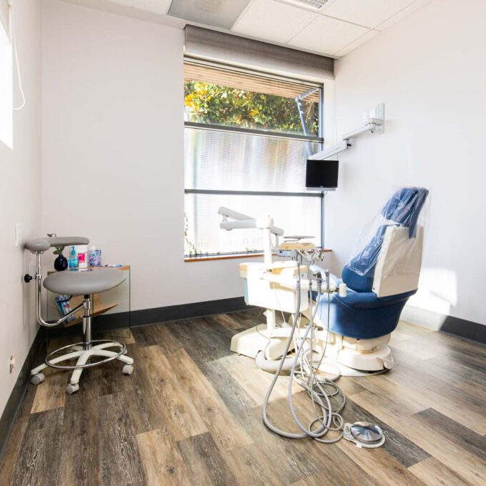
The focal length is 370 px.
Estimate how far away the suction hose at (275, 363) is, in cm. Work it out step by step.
Endpoints: (254, 359), (293, 364)
Actual size ≈ 25.8 cm
Size in the image = √((293 − 254)² + (364 − 359)²) = 39 px
Distance = focal length × actual size / size in the image = 370 × 25.8 / 39 = 244.8 cm
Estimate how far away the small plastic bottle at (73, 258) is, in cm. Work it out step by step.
Endpoints: (73, 245), (73, 270)
Actual size ≈ 19.5 cm
Size in the image = 270 − 245 = 25 px
Distance = focal length × actual size / size in the image = 370 × 19.5 / 25 = 288.6 cm
